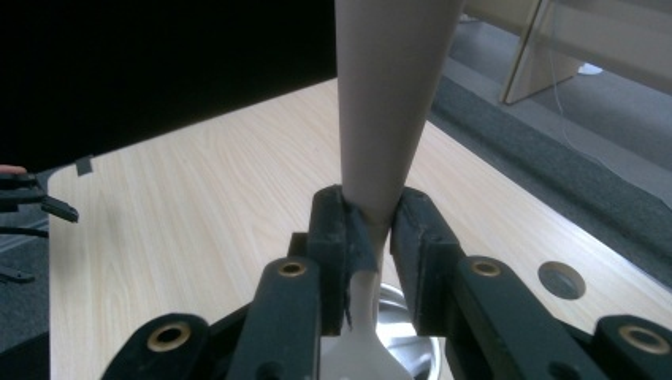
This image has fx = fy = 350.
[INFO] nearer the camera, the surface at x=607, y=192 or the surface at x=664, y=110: the surface at x=607, y=192
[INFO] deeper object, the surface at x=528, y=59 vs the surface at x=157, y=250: the surface at x=528, y=59
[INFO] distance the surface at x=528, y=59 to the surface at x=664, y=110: 0.70 m
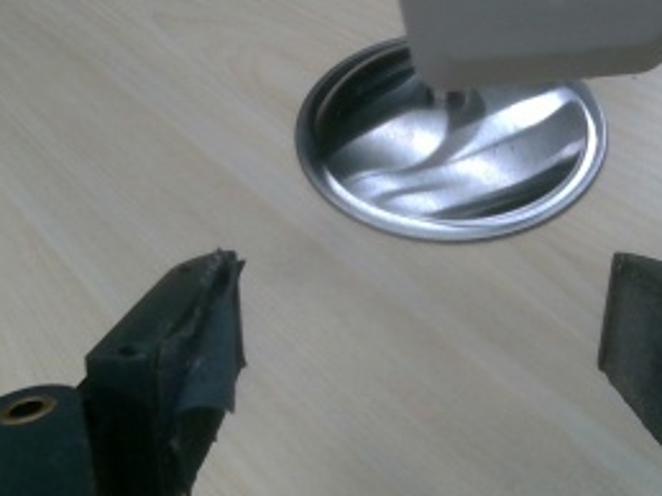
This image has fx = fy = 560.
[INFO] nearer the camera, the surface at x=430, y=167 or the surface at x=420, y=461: the surface at x=420, y=461
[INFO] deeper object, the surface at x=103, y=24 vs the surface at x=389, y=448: the surface at x=103, y=24
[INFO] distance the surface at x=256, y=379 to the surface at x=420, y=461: 0.07 m
